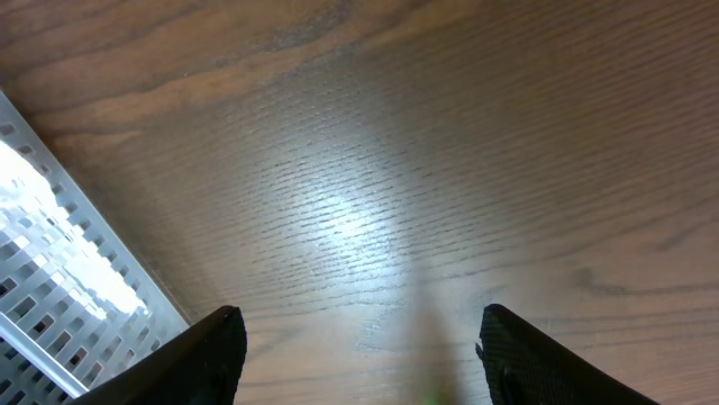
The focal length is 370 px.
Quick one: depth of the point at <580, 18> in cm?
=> 17.7
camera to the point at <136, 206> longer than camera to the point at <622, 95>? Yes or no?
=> Yes
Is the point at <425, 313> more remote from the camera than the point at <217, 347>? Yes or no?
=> Yes
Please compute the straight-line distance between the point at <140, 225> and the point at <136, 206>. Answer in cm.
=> 1.5
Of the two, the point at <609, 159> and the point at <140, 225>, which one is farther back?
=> point at <140, 225>
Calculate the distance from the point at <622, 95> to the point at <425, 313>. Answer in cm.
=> 18.8
